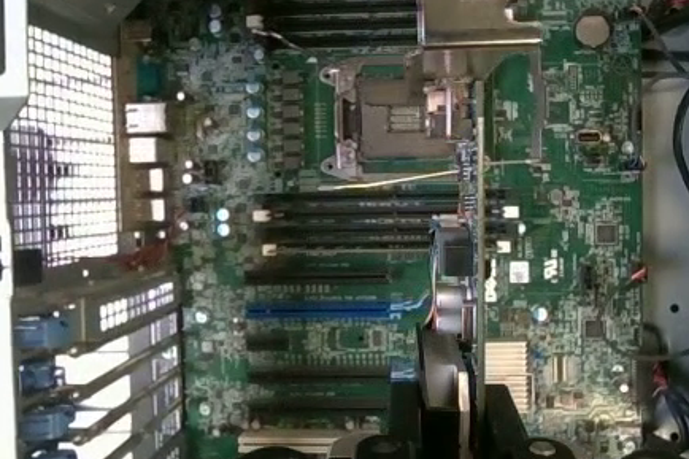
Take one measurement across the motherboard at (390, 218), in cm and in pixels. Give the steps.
Real span ~ 28.3 cm
Edges: (175, 224), (640, 212)
Span in pixels = sqrt((640 - 175)**2 + (224 - 212)**2) = 465 px
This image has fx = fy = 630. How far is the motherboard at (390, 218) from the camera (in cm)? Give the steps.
Depth = focal length * real span / span in pixels = 630 * 28.3 / 465 = 38.3 cm
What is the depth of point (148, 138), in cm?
35.9
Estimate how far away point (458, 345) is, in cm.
14.6
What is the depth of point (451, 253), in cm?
14.6
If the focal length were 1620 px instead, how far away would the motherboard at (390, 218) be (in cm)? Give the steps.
Depth = focal length * real span / span in pixels = 1620 * 28.3 / 465 = 98.6 cm
